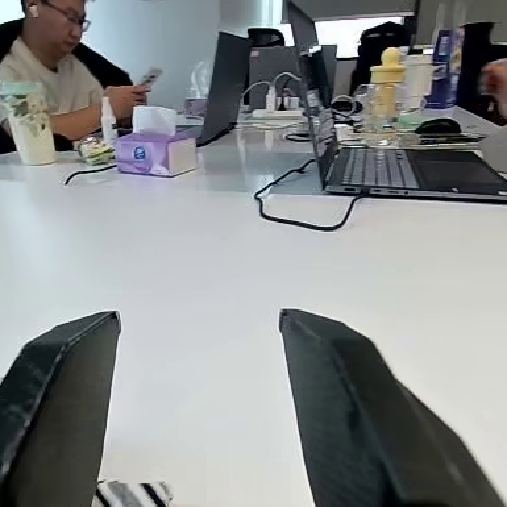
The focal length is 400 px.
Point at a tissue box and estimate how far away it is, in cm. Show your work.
Pixel: (144, 153)
Edge pixels: (116, 155), (195, 155)
Size in the image = 195 - 116 = 79 px
Real size ~ 14.8 cm
Depth = focal length * real size / size in the image = 400 * 14.8 / 79 = 74.9 cm
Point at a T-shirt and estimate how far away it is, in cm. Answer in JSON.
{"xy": [73, 88], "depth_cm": 130.5}
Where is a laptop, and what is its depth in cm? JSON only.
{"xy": [383, 173], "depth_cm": 65.7}
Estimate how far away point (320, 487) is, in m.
0.076
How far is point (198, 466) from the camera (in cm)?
18.9
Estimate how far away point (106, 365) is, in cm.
9.4
